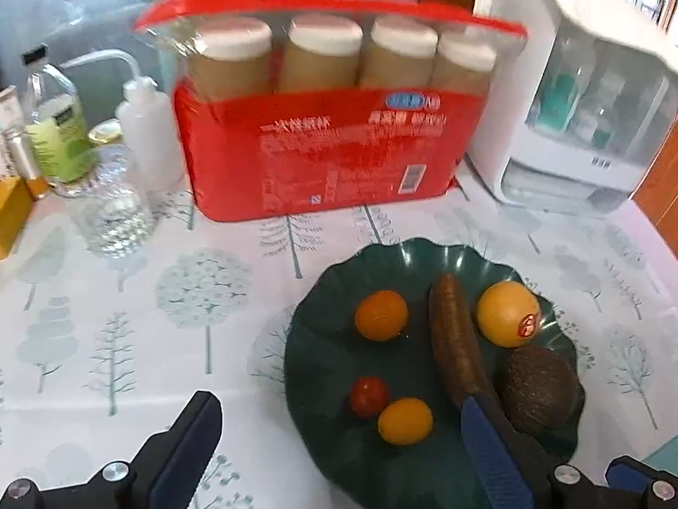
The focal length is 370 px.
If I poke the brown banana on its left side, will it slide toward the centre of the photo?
No.

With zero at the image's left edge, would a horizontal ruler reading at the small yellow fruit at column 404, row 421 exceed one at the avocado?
No.

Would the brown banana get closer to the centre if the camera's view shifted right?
Yes.

